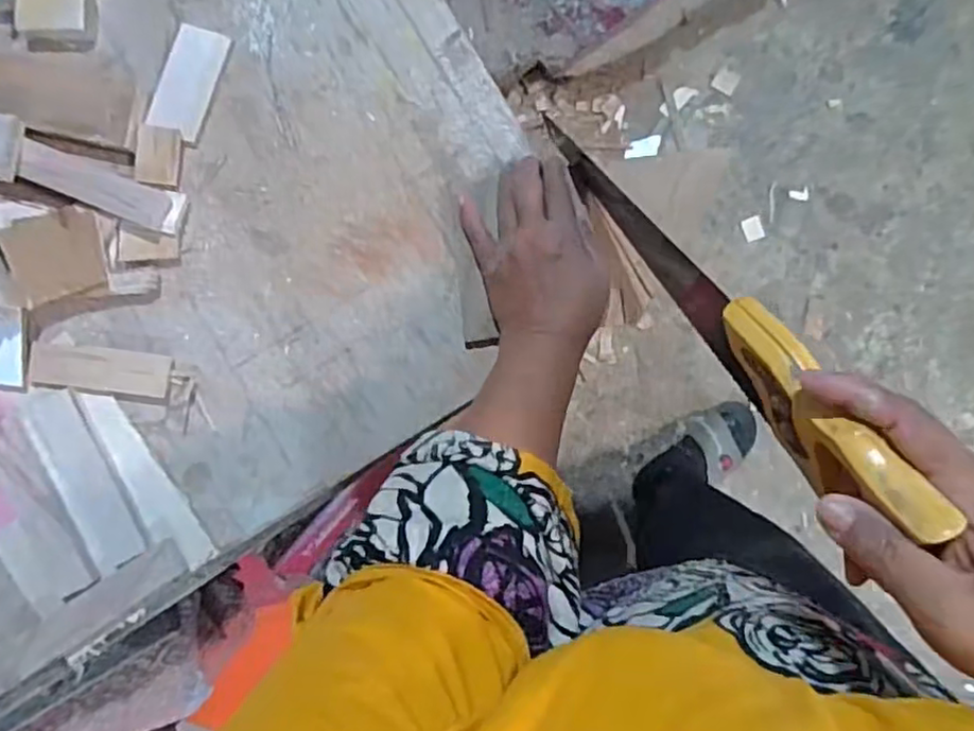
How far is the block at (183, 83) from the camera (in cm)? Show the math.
Endpoints: (207, 29), (170, 130)
Physical span ~ 8.3 cm
Apparent span = sqrt((207 - 170)**2 + (130 - 29)**2) = 108 px
Focal length ~ 690 px
Depth = focal length * physical span / apparent span = 690 * 8.3 / 108 = 53.0 cm
